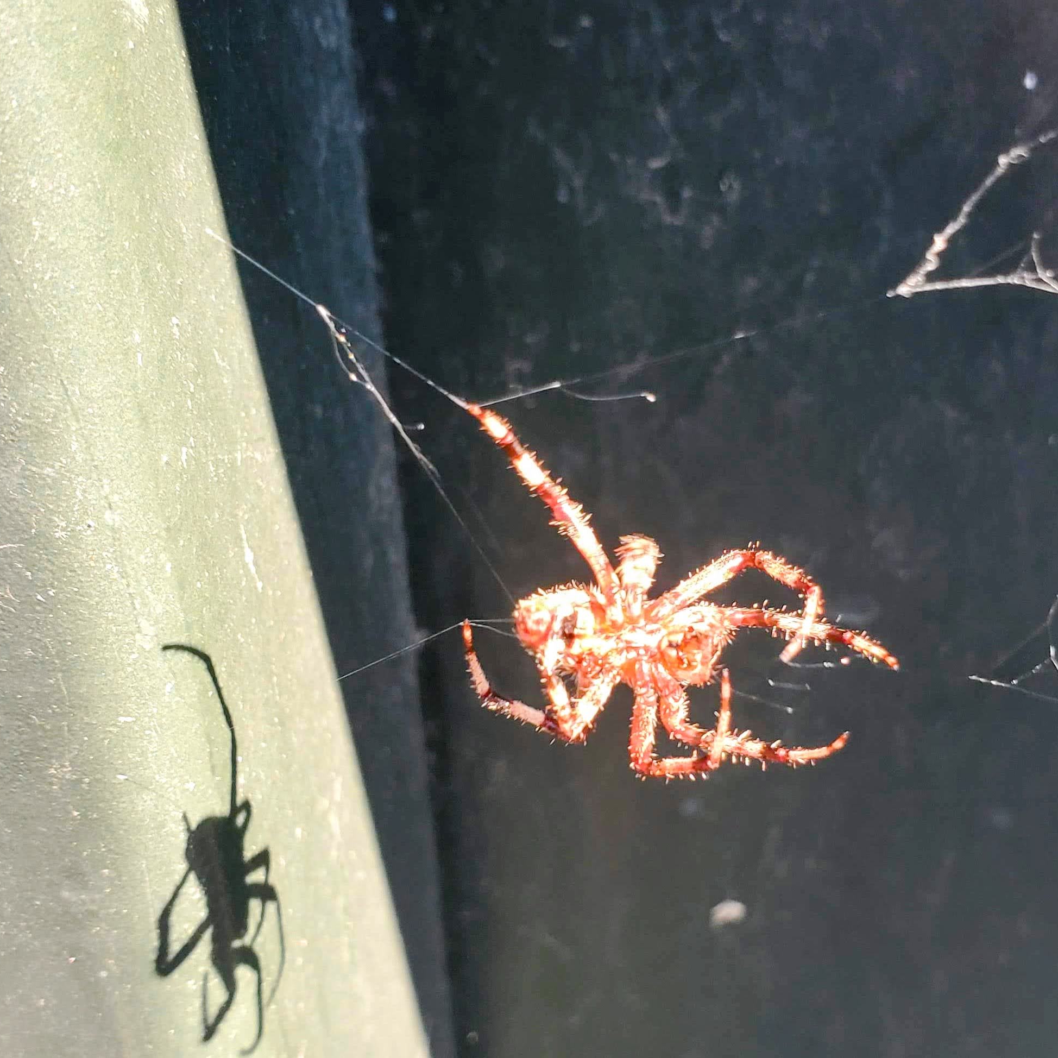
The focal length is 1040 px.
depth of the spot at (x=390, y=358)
2.9 in

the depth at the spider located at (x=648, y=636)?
2.5 in

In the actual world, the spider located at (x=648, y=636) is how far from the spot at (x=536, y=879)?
1.2 in

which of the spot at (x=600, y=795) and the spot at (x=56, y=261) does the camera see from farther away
the spot at (x=600, y=795)

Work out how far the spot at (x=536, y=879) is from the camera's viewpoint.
3.3 in

